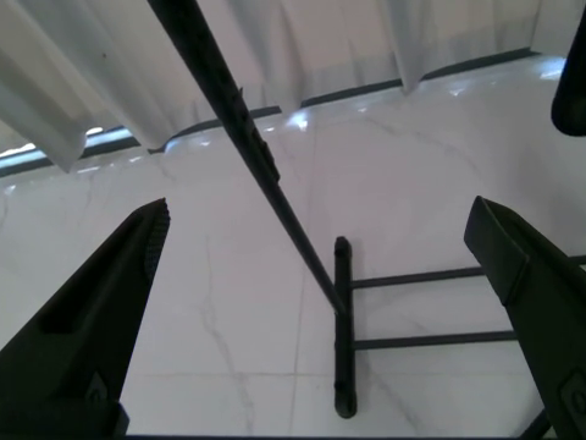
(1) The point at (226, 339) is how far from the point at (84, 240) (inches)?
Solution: around 28 inches
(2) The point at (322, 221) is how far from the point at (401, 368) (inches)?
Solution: around 17 inches
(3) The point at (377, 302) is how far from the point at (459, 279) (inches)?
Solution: around 7 inches
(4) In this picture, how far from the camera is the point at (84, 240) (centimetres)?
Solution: around 135 centimetres
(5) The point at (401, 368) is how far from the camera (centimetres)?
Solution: around 79 centimetres
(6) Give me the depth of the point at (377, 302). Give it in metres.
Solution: around 0.88 metres
